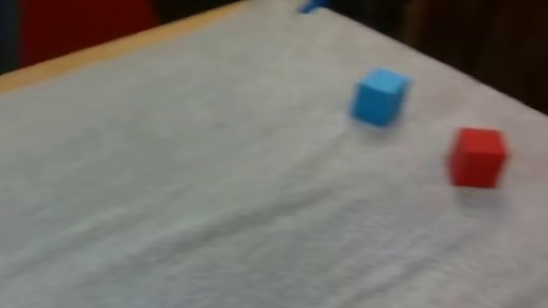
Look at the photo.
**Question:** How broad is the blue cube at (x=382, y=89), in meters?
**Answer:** 0.047 m

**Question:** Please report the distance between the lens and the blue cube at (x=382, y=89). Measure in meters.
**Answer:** 0.624 m

